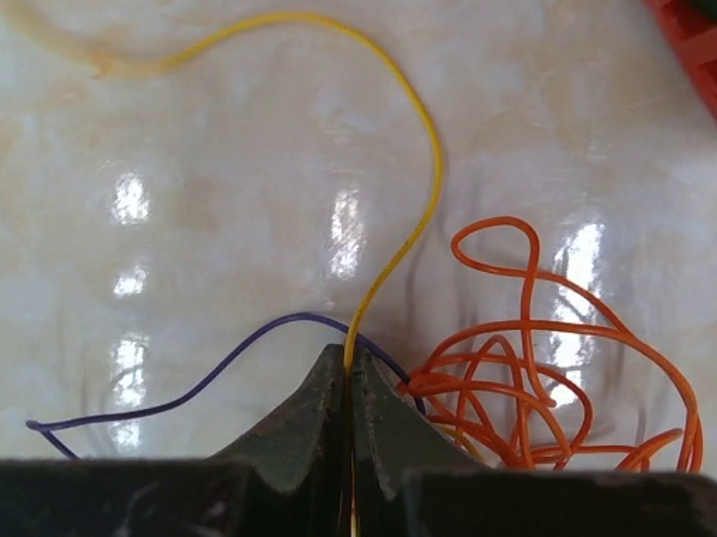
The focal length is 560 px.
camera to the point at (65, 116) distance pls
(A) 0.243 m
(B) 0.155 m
(B)
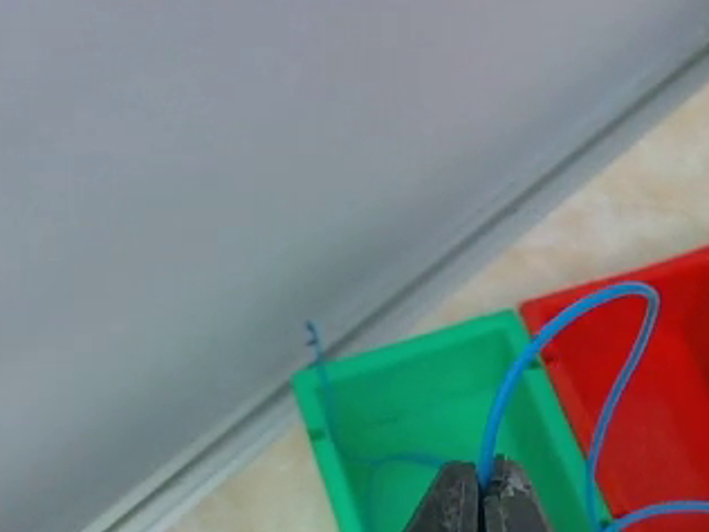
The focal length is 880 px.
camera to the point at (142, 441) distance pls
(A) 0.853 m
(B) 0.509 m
(B)
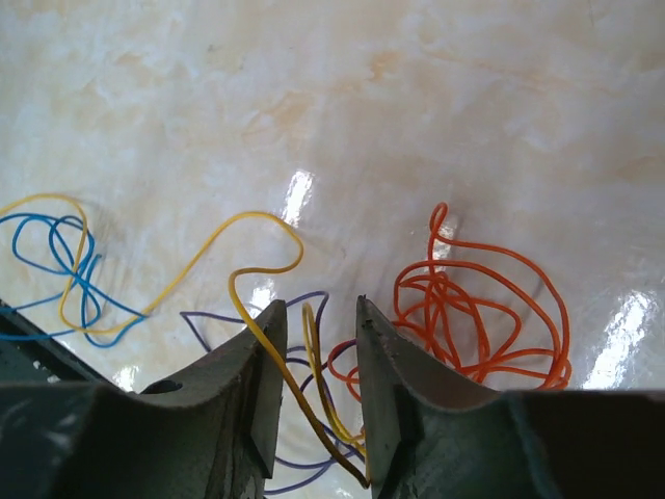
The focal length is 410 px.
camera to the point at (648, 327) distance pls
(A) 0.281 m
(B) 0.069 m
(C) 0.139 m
(C)
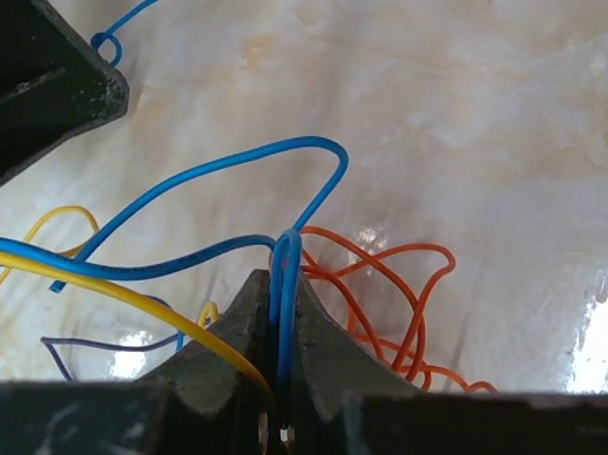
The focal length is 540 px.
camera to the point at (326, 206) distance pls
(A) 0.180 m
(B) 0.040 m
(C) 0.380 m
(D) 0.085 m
(A)
